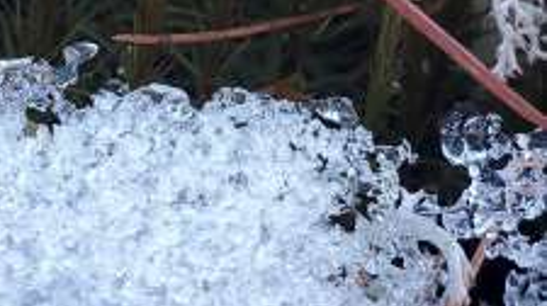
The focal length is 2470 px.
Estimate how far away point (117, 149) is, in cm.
19.2
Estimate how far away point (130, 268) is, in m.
0.187
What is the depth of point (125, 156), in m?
0.192
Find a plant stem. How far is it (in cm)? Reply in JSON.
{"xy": [387, 42], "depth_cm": 19.4}
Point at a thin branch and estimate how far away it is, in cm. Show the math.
Position in the image: (232, 32)
Edge pixels: (113, 40), (356, 8)
Apparent span = √((356 − 113)² + (40 − 8)²) = 245 px
Physical span ≈ 2.0 cm
Depth = focal length × physical span ÷ apparent span = 2470 × 2.0 ÷ 245 = 20.2 cm
